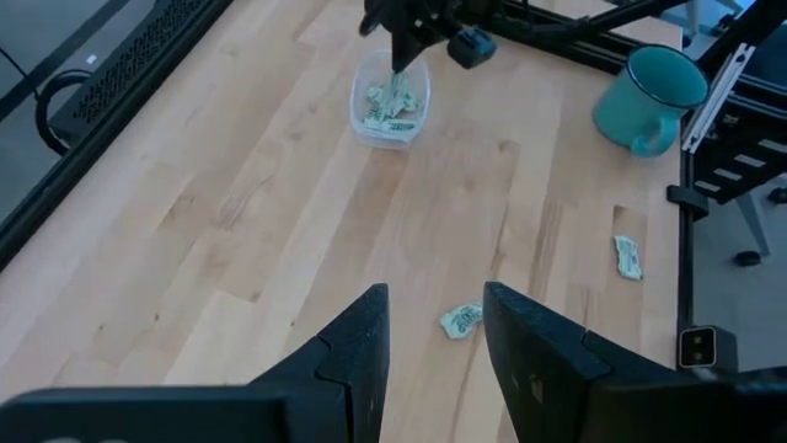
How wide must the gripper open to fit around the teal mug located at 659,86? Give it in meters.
Around 0.093 m across.
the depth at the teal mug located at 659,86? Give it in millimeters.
About 539 mm from the camera.
